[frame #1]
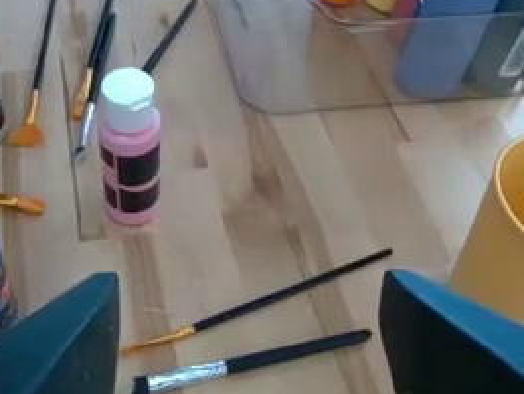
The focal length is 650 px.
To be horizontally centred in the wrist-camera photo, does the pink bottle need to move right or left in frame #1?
right

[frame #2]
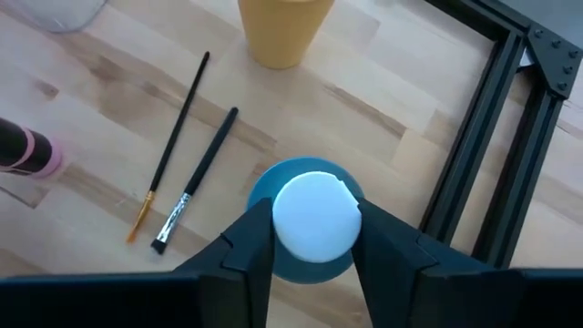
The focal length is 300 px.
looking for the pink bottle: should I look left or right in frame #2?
left

